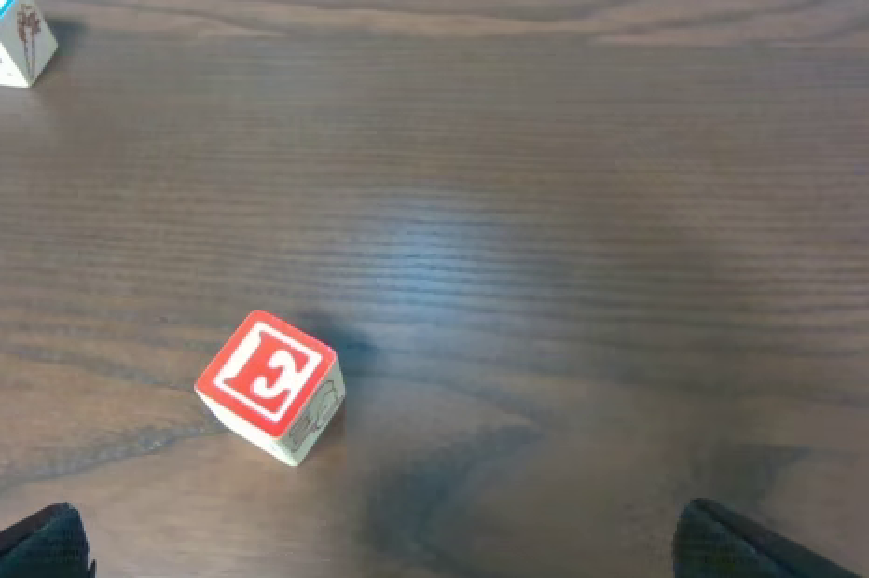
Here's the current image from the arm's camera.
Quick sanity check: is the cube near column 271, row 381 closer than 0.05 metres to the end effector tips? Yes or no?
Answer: no
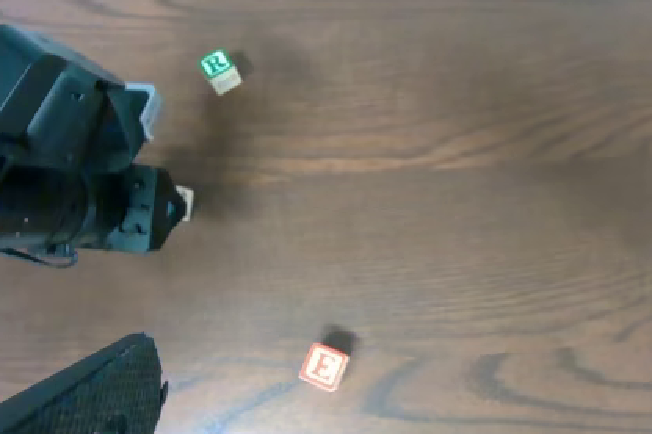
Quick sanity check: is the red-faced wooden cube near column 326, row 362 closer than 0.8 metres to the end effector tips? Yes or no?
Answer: yes
